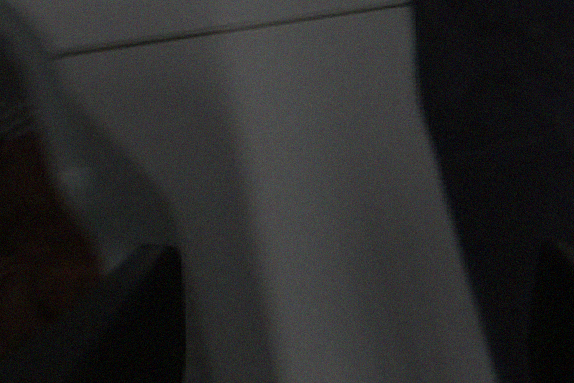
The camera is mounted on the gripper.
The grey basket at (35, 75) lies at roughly 21 cm from the camera.
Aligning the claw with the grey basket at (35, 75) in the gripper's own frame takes 8 cm to the left and 0 cm up.
